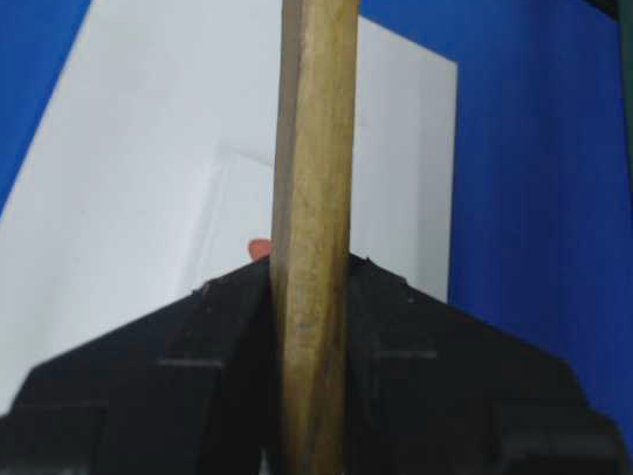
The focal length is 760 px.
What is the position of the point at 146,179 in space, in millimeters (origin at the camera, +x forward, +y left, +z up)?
(357, 80, 27)

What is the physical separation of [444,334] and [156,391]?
3.5cm

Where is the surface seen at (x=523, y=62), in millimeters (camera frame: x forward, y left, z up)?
(528, -143, 121)

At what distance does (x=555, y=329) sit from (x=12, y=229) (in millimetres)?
294

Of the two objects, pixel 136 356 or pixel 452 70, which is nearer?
pixel 136 356

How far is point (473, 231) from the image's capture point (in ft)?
1.445

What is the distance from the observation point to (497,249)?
442mm

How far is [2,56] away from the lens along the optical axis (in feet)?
1.155

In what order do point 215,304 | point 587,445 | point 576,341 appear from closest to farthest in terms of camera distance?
point 587,445
point 215,304
point 576,341

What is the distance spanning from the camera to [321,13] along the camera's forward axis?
4.95 inches

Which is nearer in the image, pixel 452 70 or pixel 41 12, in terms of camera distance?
pixel 41 12

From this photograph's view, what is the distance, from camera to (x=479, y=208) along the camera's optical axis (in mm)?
450

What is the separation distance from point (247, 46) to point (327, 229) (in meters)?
0.317

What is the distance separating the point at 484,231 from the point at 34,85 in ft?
0.840

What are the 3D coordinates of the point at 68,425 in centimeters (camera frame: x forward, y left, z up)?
(7.0, 2.3, -1.7)

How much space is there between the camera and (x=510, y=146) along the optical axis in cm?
48.5

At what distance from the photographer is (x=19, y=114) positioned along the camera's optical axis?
34.5cm

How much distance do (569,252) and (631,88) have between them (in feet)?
0.473

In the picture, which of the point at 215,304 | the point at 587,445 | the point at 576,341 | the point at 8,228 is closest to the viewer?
the point at 587,445

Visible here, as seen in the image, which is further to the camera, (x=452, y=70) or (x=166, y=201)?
(x=452, y=70)

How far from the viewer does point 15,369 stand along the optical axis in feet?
0.981

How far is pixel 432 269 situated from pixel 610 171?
18.5 centimetres

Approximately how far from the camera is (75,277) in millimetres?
323
